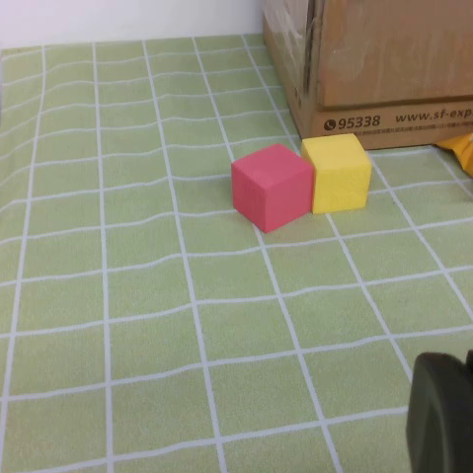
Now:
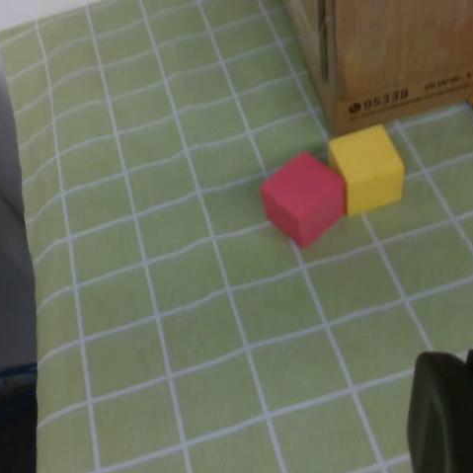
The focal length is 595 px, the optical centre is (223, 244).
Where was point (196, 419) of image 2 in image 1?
[126, 361]
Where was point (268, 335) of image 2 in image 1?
[218, 297]
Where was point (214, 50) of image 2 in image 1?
[205, 85]
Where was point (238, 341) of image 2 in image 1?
[186, 298]
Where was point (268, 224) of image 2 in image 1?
[233, 211]
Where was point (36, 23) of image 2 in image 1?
[43, 47]
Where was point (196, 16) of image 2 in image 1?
[193, 61]
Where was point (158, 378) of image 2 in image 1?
[93, 322]
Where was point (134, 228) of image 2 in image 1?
[98, 199]
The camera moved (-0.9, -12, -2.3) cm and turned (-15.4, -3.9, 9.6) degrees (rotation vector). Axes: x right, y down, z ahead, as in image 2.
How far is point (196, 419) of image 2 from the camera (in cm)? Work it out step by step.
Match in image 1: (126, 361)
Lens distortion: small
With the camera's turn undone = (126, 361) rotated by (15.4, 3.9, -9.6) degrees = (176, 211)
Parallax in y = 211 - 419 = -208 px
Pixels from centre = 211 - 244 = -33 px
Depth = (focal length * move down - pixels from centre * move ahead) / parallax = (595 * (-12) - (-33) * (-2.3)) / (-208) = (-7140 - 75.9) / (-208) = -7215.9 / (-208) = 34.7 cm
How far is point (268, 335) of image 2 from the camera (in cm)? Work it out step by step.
Match in image 1: (218, 297)
Lens distortion: small
With the camera's turn undone = (218, 297) rotated by (15.4, 3.9, -9.6) degrees = (254, 133)
Parallax in y = 133 - 335 = -202 px
Pixels from centre = 133 - 244 = -111 px
Depth = (focal length * move down - pixels from centre * move ahead) / parallax = (595 * (-12) - (-111) * (-2.3)) / (-202) = (-7140 - 255.3) / (-202) = -7395.3 / (-202) = 36.6 cm
